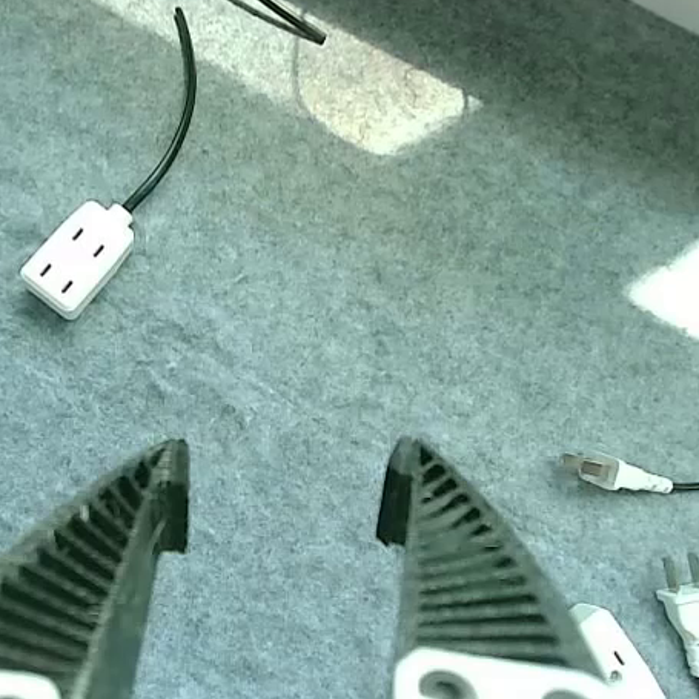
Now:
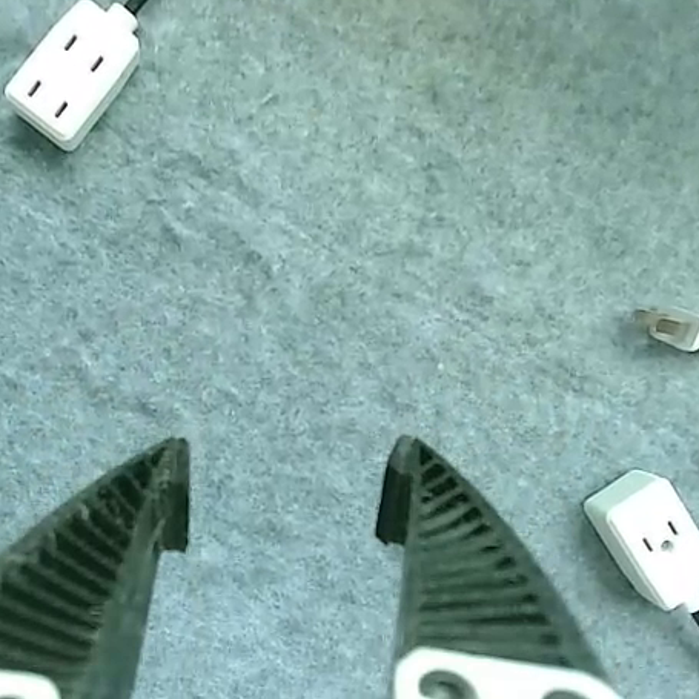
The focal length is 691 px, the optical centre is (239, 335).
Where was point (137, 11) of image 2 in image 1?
[133, 209]
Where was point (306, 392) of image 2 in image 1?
[277, 532]
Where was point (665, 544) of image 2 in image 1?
[614, 675]
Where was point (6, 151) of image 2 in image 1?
[16, 320]
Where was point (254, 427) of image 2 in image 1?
[230, 566]
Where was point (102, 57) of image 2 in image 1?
[103, 245]
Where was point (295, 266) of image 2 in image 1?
[265, 418]
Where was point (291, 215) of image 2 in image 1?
[260, 374]
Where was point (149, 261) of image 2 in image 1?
[137, 414]
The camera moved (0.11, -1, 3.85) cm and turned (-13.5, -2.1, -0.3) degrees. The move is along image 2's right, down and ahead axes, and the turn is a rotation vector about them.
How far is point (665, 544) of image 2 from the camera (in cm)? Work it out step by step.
In image 1: (614, 675)
Lens distortion: small
Without the rotation = (614, 675) rotated by (13.5, 2.1, 0.3) degrees = (614, 497)
Parallax in x = 614 − 665 = -51 px
Pixels from centre = 614 − 239 = 375 px
Depth = (focal length × move right − pixels from centre × move ahead) / parallax = (691 × 0.11 − 375 × 3.85) / (-51) = (76.01 − 1443.75) / (-51) = -1367.74 / (-51) = 26.8 cm
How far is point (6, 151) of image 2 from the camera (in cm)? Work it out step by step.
In image 1: (16, 320)
Lens distortion: small
Without the rotation = (16, 320) rotated by (13.5, 2.1, 0.3) degrees = (37, 153)
Parallax in x = 37 − 6 = 31 px
Pixels from centre = 37 − 239 = -202 px
Depth = (focal length × move right − pixels from centre × move ahead) / parallax = (691 × 0.11 − (-202) × 3.85) / 31 = (76.01 − (-777.7)) / 31 = 853.71 / 31 = 27.5 cm
